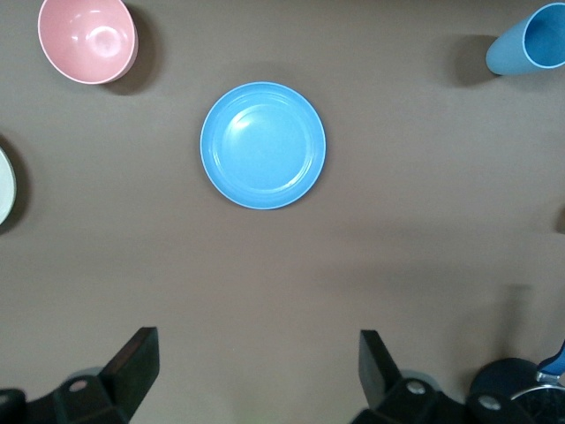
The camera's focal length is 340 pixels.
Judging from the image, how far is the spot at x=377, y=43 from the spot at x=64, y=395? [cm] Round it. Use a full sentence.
A string stretched from the spot at x=377, y=43 to the spot at x=64, y=395 would measure 58 centimeters.
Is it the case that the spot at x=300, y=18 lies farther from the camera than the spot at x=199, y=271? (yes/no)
no
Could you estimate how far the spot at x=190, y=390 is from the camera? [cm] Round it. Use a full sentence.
The spot at x=190, y=390 has a depth from the camera of 66 centimeters.
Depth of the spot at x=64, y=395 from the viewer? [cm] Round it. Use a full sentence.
From the lens, the spot at x=64, y=395 is about 10 centimeters away.
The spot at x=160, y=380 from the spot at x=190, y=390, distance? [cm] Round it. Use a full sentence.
The real-world distance between the spot at x=160, y=380 and the spot at x=190, y=390 is approximately 6 centimeters.
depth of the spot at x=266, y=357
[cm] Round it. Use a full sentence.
The spot at x=266, y=357 has a depth from the camera of 64 centimeters.
